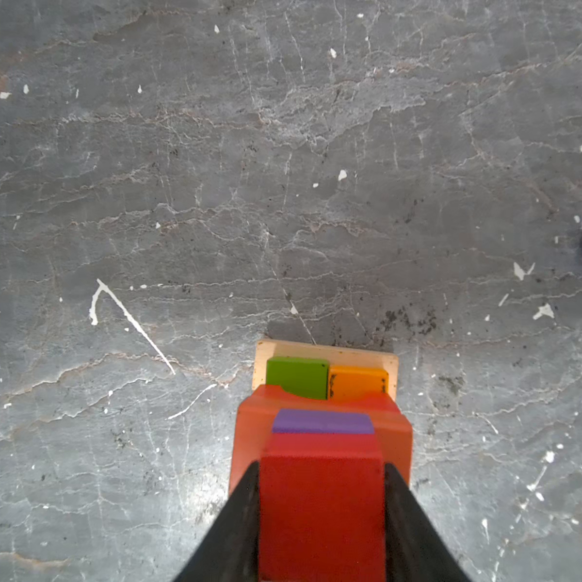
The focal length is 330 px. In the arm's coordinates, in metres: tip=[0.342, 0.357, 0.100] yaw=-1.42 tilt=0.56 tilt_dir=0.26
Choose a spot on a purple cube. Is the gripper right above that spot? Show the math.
Purple cube: at (323, 422)
Going straight down, the gripper lands at: (318, 479)
Error right in the picture: about 0.001 m
Error up in the picture: about 0.014 m
Picture right, in the arm's axes = (cos(yaw), sin(yaw)) = (cos(-1.42), sin(-1.42)) = (0.150, -0.989)
Picture up, in the arm's axes = (-sin(yaw), cos(yaw)) = (0.989, 0.150)
Move = error right * picture right + error up * picture up = 0.001 * (0.150, -0.989) + 0.014 * (0.989, 0.150) = (0.014, 0.001) m
New position = tip + move = (0.342, 0.357) + (0.014, 0.001) = (0.356, 0.358) m
Distance to move = sqrt(0.014^2 + 0.001^2) = 0.014 m
Lined up (within 0.02 m)? 0.014 < 0.02, so yes
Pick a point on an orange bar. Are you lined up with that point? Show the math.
Orange bar: at (358, 379)
Going straight down, the gripper lands at: (318, 479)
Error right in the picture: about 0.015 m
Error up in the picture: about 0.017 m
Picture right, in the arm's axes = (cos(yaw), sin(yaw)) = (cos(-1.42), sin(-1.42)) = (0.150, -0.989)
Picture up, in the arm's axes = (-sin(yaw), cos(yaw)) = (0.989, 0.150)
Move = error right * picture right + error up * picture up = 0.015 * (0.150, -0.989) + 0.017 * (0.989, 0.150) = (0.019, -0.012) m
New position = tip + move = (0.342, 0.357) + (0.019, -0.012) = (0.361, 0.345) m
Distance to move = sqrt(0.019^2 + (-0.012)^2) = 0.022 m
Lined up (within 0.02 m)? 0.022 >= 0.02, so no
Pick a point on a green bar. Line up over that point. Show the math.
Green bar: at (298, 375)
Going straight down, the gripper lands at: (318, 479)
Error right in the picture: about -0.014 m
Error up in the picture: about 0.019 m
Picture right, in the arm's axes = (cos(yaw), sin(yaw)) = (cos(-1.42), sin(-1.42)) = (0.150, -0.989)
Picture up, in the arm's axes = (-sin(yaw), cos(yaw)) = (0.989, 0.150)
Move = error right * picture right + error up * picture up = -0.014 * (0.150, -0.989) + 0.019 * (0.989, 0.150) = (0.017, 0.017) m
New position = tip + move = (0.342, 0.357) + (0.017, 0.017) = (0.359, 0.374) m
Distance to move = sqrt(0.017^2 + 0.017^2) = 0.024 m
Lined up to begin with (within 0.02 m)? 0.024 >= 0.02, so no
